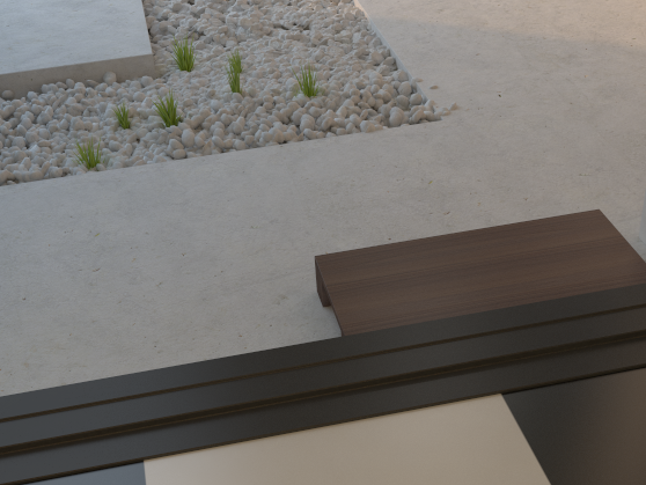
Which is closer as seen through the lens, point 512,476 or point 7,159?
point 512,476

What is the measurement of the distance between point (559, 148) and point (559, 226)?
0.60 metres

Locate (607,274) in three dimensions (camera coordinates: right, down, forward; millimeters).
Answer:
(622, 72, 2240)

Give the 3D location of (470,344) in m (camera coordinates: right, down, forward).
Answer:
(0.29, 0.20, 1.99)

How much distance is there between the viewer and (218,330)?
232 centimetres

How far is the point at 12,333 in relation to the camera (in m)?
2.35

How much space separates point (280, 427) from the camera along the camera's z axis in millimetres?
1829

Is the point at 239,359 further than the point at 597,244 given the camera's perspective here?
No

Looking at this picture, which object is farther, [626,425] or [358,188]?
[358,188]

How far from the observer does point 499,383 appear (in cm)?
190

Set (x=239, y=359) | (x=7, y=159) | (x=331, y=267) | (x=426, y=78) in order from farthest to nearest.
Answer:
1. (x=426, y=78)
2. (x=7, y=159)
3. (x=331, y=267)
4. (x=239, y=359)

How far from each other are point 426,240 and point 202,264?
1.87 ft

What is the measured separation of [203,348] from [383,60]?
1.73 metres

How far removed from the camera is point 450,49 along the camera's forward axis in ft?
11.9

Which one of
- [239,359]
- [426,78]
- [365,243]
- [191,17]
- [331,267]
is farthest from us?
[191,17]

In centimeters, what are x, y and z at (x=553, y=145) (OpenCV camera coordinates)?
(67, -28, 298)

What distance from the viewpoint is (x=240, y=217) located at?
274 centimetres

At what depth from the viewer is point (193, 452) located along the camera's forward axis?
5.90 ft

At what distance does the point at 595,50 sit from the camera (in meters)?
3.54

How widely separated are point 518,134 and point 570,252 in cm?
80

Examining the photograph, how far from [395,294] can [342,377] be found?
1.17 feet

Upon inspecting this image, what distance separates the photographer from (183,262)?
2568 mm

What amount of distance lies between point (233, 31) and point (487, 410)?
239 cm
